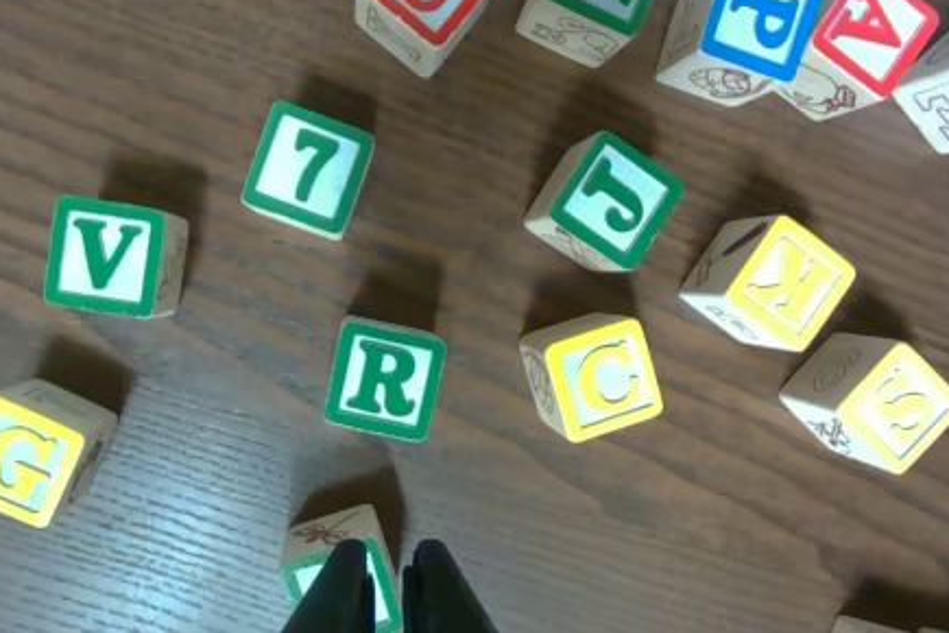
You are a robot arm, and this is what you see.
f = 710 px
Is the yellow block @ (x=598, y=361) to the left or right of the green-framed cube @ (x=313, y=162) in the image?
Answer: Right
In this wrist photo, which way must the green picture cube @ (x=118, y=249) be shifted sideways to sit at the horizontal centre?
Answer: Right
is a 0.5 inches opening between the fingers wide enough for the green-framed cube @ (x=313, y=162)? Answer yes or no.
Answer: No
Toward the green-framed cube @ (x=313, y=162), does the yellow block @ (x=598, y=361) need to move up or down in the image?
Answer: Up
